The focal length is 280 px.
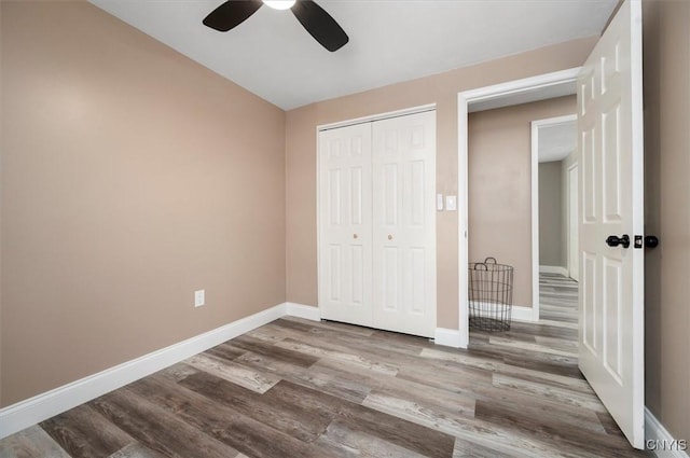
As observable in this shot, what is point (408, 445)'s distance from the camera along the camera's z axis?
131 cm

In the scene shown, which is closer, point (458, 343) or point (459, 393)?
point (459, 393)

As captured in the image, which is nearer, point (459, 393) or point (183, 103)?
point (459, 393)

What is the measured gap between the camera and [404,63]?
230 centimetres

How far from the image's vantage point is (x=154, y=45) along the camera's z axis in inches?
78.7

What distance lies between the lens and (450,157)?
2414 millimetres

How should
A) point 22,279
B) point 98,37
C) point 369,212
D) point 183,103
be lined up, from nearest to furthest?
point 22,279, point 98,37, point 183,103, point 369,212

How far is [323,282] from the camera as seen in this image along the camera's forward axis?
309 cm

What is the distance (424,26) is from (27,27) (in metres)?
2.26

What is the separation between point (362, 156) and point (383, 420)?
2242mm

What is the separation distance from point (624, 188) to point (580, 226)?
0.74 m

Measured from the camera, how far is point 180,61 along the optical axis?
218 centimetres

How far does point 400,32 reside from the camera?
6.34ft

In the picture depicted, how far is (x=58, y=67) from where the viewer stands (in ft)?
5.09

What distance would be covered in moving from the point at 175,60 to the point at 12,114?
1.10 m

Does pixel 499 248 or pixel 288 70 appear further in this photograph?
pixel 499 248

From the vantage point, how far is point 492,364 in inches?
81.1

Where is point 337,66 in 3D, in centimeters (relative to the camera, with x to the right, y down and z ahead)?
(-6, -139, 236)

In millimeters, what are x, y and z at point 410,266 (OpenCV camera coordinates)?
(623, 360, 2631)

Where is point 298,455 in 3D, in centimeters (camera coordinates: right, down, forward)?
(-21, 104, 126)

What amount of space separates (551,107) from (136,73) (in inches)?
150

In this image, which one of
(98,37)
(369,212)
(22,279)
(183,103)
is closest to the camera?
(22,279)

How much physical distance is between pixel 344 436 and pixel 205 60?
2.84 metres
